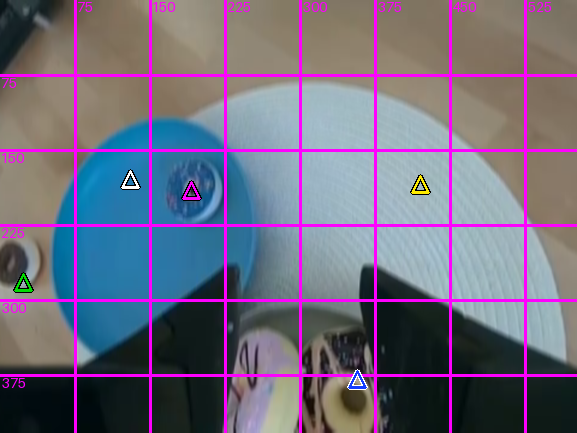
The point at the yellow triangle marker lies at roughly 27.2 cm from the camera.
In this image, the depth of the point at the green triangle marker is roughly 37.9 cm.
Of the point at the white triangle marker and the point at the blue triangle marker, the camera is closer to the point at the blue triangle marker.
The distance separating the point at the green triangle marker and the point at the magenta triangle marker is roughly 22.0 cm.
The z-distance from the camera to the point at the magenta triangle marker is 31.0 cm.
